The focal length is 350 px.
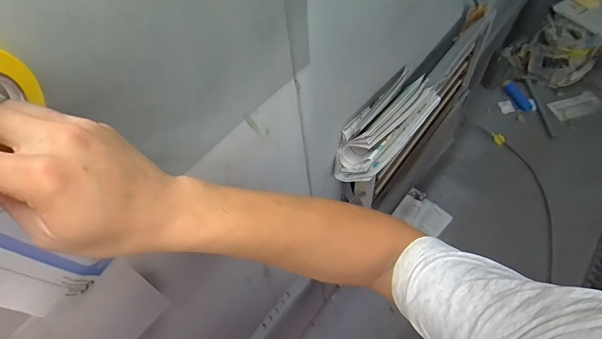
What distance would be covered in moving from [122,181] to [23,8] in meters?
0.130

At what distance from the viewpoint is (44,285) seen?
0.313 m

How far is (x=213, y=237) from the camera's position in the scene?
0.860ft

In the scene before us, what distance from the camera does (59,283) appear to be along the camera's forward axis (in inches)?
12.68

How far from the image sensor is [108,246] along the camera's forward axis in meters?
0.221

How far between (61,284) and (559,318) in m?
0.402

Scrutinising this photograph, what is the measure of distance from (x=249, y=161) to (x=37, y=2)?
315mm

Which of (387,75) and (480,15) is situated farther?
(480,15)

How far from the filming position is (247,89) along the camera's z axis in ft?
1.450

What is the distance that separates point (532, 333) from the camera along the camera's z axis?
0.788 ft

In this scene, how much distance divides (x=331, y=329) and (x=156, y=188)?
1.361 m

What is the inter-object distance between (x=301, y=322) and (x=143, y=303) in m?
1.062

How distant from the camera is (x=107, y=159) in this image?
22.1 centimetres

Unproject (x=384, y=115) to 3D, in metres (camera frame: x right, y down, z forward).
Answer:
(0.187, -0.121, 0.791)

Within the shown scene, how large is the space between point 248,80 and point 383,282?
0.280 meters

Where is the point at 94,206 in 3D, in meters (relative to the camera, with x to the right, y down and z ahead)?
(-0.121, 0.022, 0.208)

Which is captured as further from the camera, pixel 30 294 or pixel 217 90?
pixel 217 90

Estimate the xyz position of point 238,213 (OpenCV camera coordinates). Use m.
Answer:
(-0.049, 0.034, 0.276)

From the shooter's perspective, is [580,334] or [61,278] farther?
[61,278]

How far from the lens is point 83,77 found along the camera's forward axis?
274mm

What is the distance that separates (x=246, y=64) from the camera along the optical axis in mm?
420

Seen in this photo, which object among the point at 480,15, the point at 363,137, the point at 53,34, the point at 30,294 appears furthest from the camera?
the point at 480,15

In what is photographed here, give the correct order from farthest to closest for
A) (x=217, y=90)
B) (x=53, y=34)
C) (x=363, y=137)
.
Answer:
(x=363, y=137) > (x=217, y=90) > (x=53, y=34)
